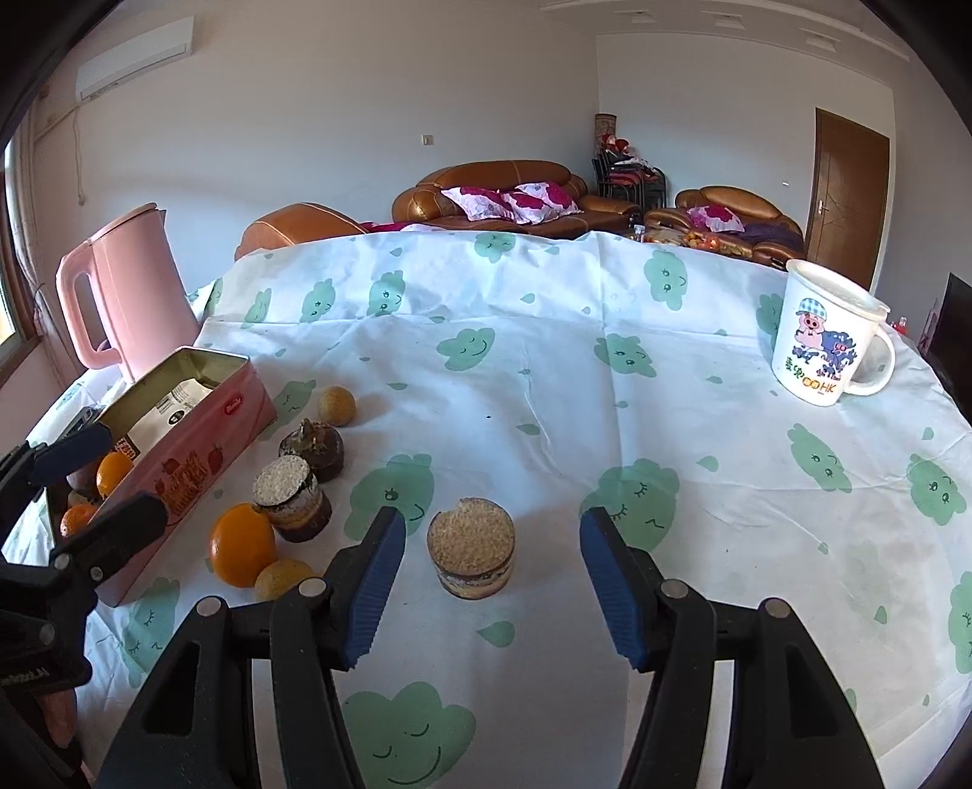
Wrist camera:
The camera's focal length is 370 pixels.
<question>Pick the nearer of the round layered cake near column 471, row 538 and the small tan fruit near column 335, row 406.</question>
<answer>round layered cake</answer>
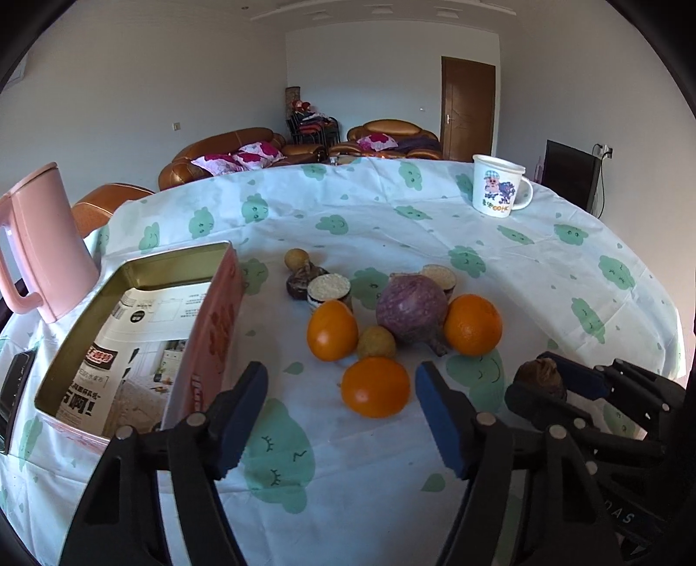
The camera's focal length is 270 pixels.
<question>Pick the nearer of the white cartoon mug near column 499, row 191 and the purple fruit near column 412, row 305.</question>
<answer>purple fruit</answer>
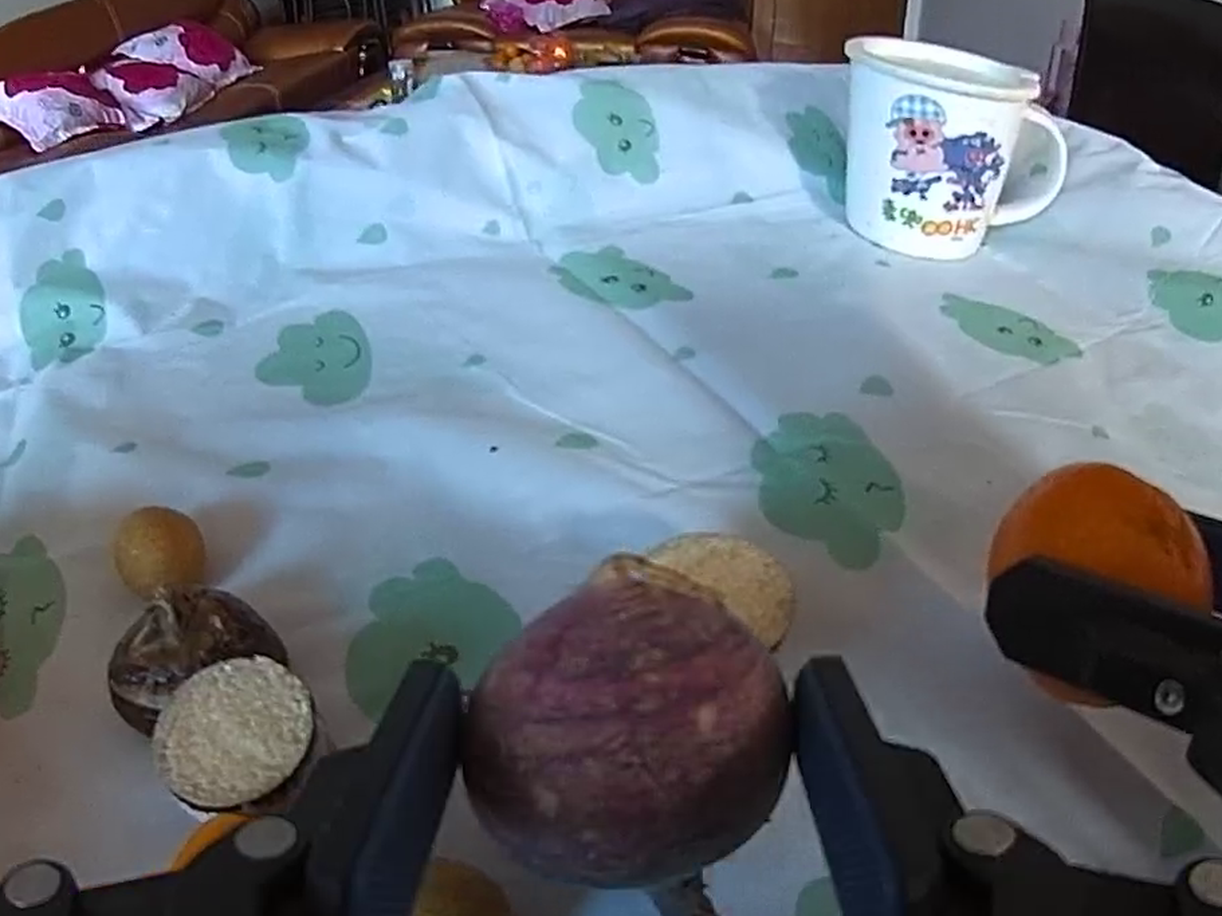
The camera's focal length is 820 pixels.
<question>Pick the nearer of the small yellow fruit near column 161, row 549 and the round purple root vegetable near column 631, row 730.</question>
<answer>round purple root vegetable</answer>
